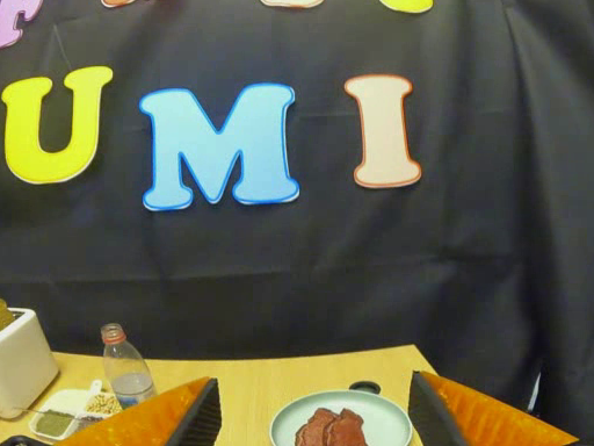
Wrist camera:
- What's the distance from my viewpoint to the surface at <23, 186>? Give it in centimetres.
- 74.1 centimetres
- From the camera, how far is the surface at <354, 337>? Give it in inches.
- 32.3 inches
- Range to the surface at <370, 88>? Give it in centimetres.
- 81.9 centimetres
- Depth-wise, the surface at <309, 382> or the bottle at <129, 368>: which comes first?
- the bottle at <129, 368>
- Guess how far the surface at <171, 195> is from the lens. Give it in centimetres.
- 78.8 centimetres
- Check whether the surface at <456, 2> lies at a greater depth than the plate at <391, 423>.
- yep
